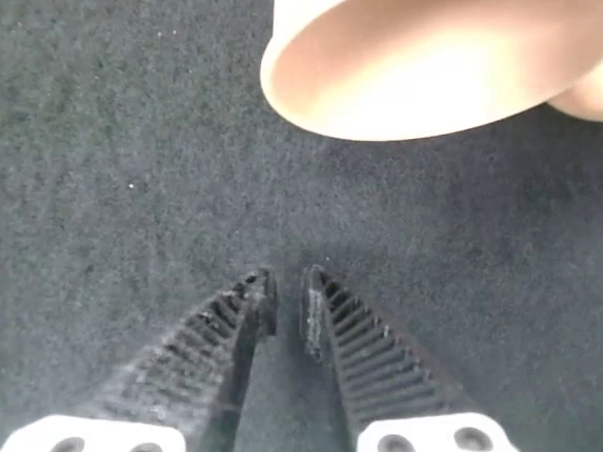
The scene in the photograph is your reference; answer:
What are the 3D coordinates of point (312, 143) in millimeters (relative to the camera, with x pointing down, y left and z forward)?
(-25, -3, 142)

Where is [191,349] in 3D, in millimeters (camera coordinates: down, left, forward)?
(25, 22, 97)

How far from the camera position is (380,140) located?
130 mm

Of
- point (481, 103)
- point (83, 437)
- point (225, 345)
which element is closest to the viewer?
point (83, 437)

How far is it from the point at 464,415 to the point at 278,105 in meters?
0.077

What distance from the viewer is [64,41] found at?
0.464ft

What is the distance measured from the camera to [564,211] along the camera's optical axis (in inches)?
5.68

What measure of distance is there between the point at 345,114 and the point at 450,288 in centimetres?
6.0

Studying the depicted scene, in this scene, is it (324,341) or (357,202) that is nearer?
(324,341)

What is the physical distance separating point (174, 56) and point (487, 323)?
4.82 inches

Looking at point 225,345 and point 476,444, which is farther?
point 225,345

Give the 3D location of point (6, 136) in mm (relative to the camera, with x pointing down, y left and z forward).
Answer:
(-26, 85, 139)

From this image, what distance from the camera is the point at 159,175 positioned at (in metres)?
0.141

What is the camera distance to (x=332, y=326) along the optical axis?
0.349ft

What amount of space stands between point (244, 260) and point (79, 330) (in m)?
0.051

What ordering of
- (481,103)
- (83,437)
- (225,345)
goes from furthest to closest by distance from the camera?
1. (481,103)
2. (225,345)
3. (83,437)

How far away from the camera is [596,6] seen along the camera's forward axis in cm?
9.1

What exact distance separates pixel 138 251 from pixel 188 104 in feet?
0.151

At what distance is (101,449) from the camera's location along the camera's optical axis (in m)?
0.073

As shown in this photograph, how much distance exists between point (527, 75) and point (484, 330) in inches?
2.86

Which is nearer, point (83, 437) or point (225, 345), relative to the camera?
point (83, 437)

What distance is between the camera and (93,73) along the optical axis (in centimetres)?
14.1

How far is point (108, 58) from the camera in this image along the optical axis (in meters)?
0.141
